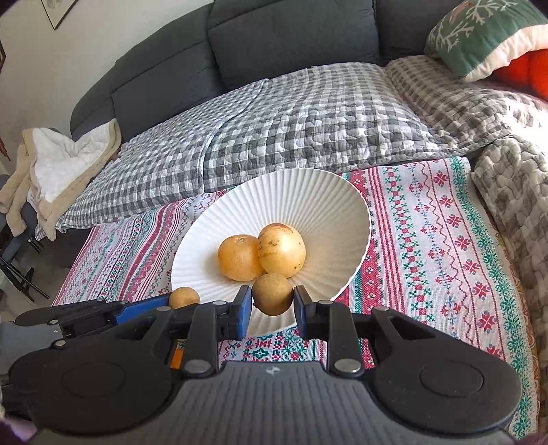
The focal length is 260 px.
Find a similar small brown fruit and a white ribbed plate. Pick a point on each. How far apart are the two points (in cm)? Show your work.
Similar small brown fruit: at (273, 293), depth ~ 13.6 cm
White ribbed plate: at (308, 199), depth ~ 28.2 cm
Difference in the image plane ~ 8.1 cm
Depth difference = 28.2 - 13.6 = 14.6 cm
Total distance = sqrt(difference in the image plane**2 + depth difference**2) = sqrt(8.1**2 + 14.6**2) = 16.7 cm
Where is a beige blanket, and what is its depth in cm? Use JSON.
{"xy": [58, 168], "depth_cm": 90.5}
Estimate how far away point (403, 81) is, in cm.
45.2
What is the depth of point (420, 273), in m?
0.194
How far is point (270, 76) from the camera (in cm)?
70.5
